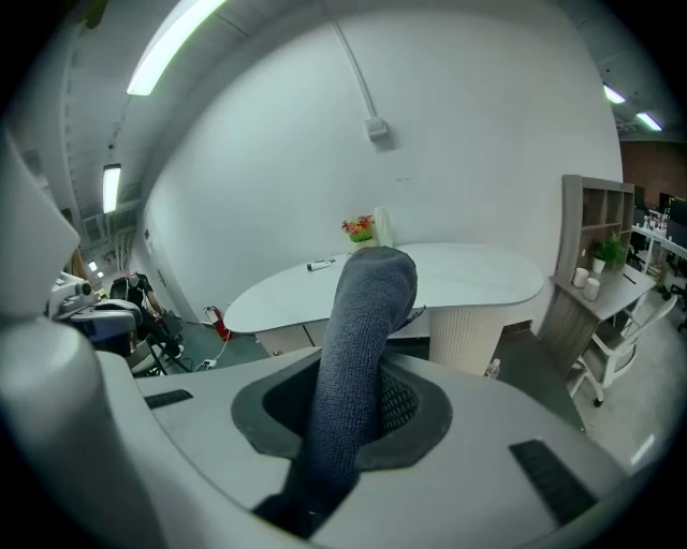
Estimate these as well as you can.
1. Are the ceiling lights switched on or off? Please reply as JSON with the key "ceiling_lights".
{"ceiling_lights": "on"}
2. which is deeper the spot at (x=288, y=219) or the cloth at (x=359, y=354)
spot at (x=288, y=219)
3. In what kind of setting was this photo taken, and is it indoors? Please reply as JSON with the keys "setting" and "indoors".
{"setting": "office or workshop", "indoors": true}
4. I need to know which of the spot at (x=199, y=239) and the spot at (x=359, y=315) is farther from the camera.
spot at (x=199, y=239)
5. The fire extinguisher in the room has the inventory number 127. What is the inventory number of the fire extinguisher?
127
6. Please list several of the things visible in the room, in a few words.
White table, flowers, fire extinguisher, shelving, chair, ceiling lights
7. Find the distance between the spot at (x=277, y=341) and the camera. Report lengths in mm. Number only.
577
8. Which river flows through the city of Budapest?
The Danube
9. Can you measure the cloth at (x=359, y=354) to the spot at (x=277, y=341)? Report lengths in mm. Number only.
613
